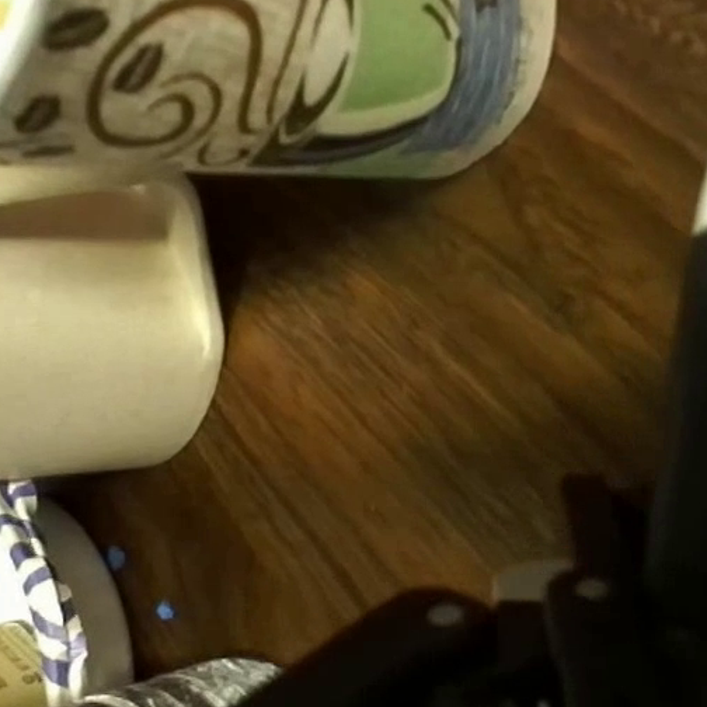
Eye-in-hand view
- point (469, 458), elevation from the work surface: 0.0 cm
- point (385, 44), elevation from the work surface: 5.1 cm
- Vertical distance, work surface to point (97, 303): 4.0 cm
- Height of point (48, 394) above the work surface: 4.9 cm
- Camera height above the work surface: 18.0 cm
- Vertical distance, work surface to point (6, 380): 6.1 cm
